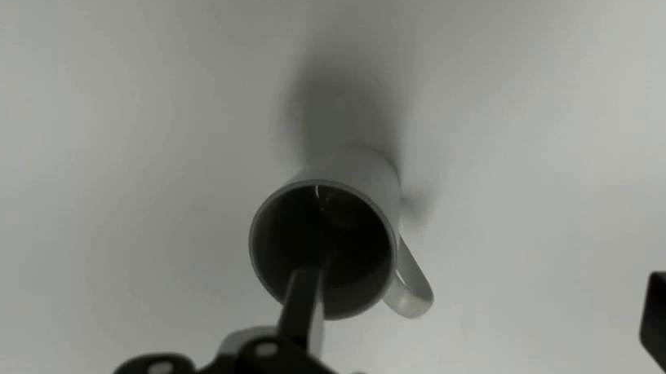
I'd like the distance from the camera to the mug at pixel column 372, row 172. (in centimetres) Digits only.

39.1

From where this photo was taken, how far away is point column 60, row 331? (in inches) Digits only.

21.7

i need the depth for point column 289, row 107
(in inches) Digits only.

17.6

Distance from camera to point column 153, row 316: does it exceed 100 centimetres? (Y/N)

N.

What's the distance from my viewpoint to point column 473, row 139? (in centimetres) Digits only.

43.0

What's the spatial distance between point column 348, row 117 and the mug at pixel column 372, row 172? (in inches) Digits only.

2.7

